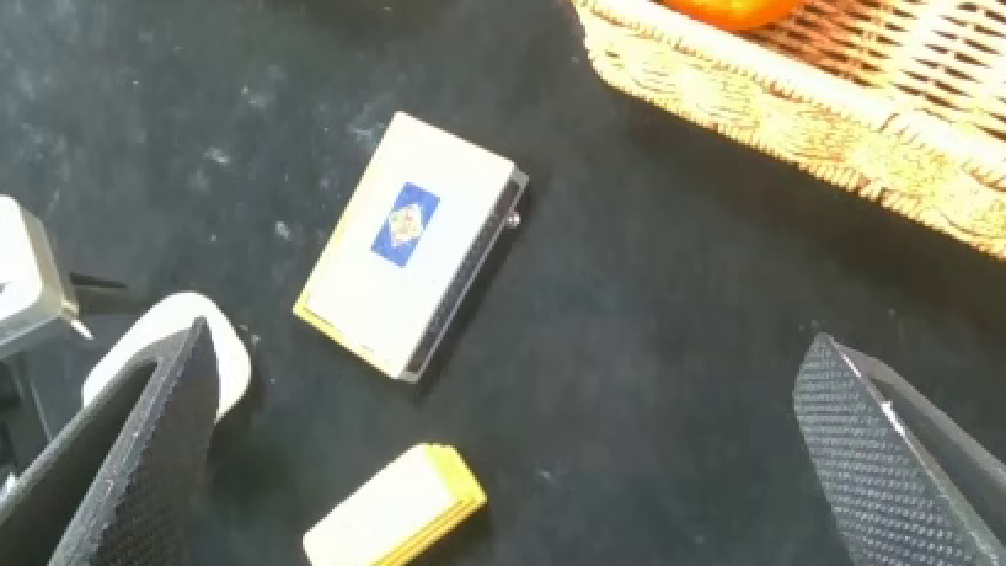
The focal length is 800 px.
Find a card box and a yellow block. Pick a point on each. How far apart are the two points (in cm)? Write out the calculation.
Card box: pixel (409, 242), depth ≈ 33.1 cm
Yellow block: pixel (394, 518), depth ≈ 30.2 cm
Difference in the image plane ≈ 11.0 cm
Depth difference = 33.1 - 30.2 = 2.9 cm
Distance = sqrt(difference in the image plane^2 + depth difference^2) = sqrt(11.0^2 + 2.9^2) = 11.4 cm
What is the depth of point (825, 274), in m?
0.277
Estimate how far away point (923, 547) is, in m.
0.086
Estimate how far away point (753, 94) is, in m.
0.248
